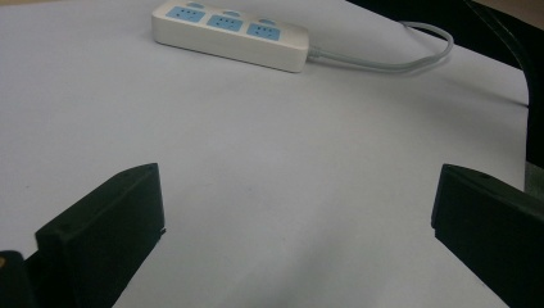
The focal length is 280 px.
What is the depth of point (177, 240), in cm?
14.9
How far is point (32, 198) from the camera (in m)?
0.151
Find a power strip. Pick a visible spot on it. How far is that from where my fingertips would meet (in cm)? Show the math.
Where the fingertips would meet: at (297, 170), depth ~ 11.2 cm
Power strip: at (227, 34), depth ~ 28.1 cm
Ahead = object depth - fingertip depth = 28.1 - 11.2 = 16.9 cm
Right of the fingertips ~ -5.4 cm
Down from the fingertips ~ -12.8 cm
Distance = sqrt(ahead**2 + right**2 + down**2) = sqrt(16.9**2 + (-5.4)**2 + (-12.8)**2) = 21.9 cm
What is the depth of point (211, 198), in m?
0.172
